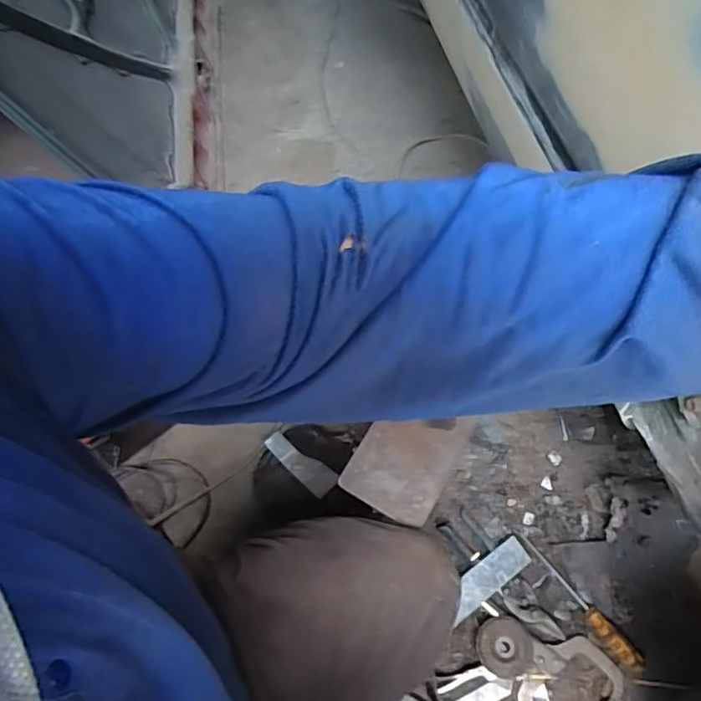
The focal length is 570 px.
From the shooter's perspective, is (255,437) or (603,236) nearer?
(603,236)

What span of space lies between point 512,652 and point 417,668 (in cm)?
31.8

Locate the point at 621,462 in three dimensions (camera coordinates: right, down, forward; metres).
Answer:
(0.491, 0.202, 1.025)

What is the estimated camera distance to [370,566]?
617mm

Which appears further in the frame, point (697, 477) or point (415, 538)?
point (415, 538)

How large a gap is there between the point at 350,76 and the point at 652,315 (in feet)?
5.09

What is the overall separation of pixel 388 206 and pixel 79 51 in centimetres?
107.2

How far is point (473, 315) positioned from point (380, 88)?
4.870ft

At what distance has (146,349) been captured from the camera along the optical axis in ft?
0.81

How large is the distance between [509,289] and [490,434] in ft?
2.73

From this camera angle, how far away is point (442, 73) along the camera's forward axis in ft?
4.96

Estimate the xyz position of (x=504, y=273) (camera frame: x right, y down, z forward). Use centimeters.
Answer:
(6.6, -3.3, 24.4)

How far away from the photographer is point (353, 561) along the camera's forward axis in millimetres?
617

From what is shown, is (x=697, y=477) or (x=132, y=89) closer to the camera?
(x=697, y=477)

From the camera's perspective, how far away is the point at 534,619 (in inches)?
34.75

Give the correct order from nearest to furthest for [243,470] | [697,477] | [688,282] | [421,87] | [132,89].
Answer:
1. [688,282]
2. [697,477]
3. [243,470]
4. [132,89]
5. [421,87]

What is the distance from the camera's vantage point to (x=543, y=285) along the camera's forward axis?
9.52 inches

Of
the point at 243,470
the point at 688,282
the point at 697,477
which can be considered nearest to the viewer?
the point at 688,282

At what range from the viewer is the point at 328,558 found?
614 mm

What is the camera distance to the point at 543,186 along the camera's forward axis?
0.25m

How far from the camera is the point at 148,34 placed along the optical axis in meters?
1.31

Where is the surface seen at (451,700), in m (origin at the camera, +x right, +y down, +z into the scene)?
(0.149, 0.518, 0.838)

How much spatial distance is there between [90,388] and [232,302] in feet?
0.26
